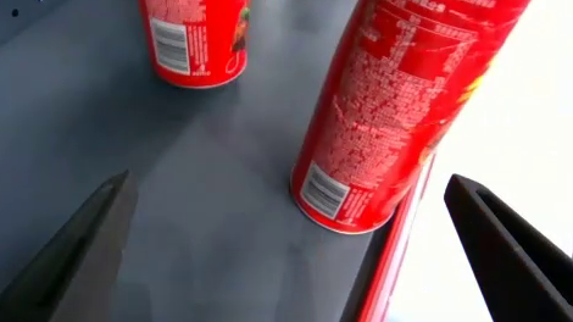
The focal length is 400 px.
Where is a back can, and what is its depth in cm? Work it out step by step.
Position in the image: (192, 33)
Endpoints: (146, 33), (246, 33)
Apparent size = 246 - 146 = 100 px
True size ~ 5.9 cm
Depth = focal length * true size / apparent size = 400 * 5.9 / 100 = 23.6 cm
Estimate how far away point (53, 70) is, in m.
0.28
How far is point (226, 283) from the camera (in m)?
0.21
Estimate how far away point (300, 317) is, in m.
0.20
